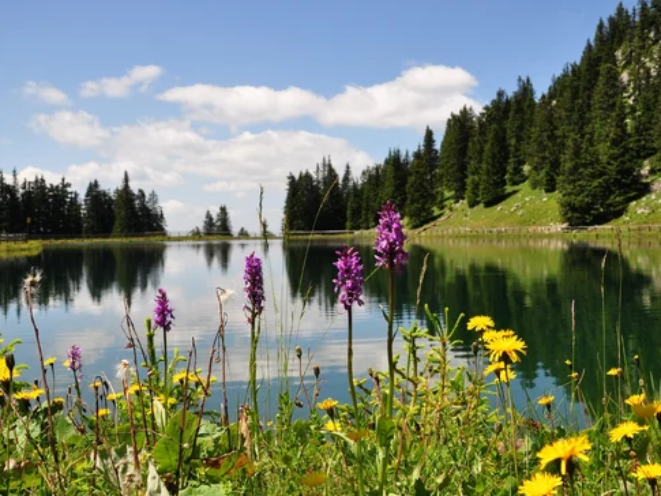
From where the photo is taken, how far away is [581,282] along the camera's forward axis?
30455mm

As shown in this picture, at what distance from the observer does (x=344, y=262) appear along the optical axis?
221cm

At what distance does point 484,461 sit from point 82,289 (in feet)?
134

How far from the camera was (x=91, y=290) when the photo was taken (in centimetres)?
3882

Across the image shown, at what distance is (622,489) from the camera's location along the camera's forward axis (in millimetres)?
2620

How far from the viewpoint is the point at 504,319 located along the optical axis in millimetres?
21892

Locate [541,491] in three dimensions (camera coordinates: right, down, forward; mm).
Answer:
(531, 612, 1423)

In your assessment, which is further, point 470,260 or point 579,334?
point 470,260

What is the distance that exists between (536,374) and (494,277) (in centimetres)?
2227

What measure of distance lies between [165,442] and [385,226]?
1249mm

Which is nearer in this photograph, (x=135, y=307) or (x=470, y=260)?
(x=135, y=307)

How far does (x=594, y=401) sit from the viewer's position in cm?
1114

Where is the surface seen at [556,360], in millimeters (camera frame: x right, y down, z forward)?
(6140, 3056, 15336)

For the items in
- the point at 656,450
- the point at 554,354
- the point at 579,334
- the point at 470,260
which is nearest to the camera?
the point at 656,450

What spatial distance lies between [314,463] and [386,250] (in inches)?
77.8

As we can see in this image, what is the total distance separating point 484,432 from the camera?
4.16 m

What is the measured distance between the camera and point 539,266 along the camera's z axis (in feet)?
134

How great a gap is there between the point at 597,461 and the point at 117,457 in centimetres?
217

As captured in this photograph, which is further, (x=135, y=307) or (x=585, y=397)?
(x=135, y=307)

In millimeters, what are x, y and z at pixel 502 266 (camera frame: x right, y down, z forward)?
(12820, 1378, 42559)

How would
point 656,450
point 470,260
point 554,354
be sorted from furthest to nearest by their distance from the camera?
point 470,260 > point 554,354 > point 656,450

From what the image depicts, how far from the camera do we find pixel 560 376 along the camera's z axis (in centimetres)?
1331

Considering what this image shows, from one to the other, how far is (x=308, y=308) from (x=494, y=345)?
25582 mm
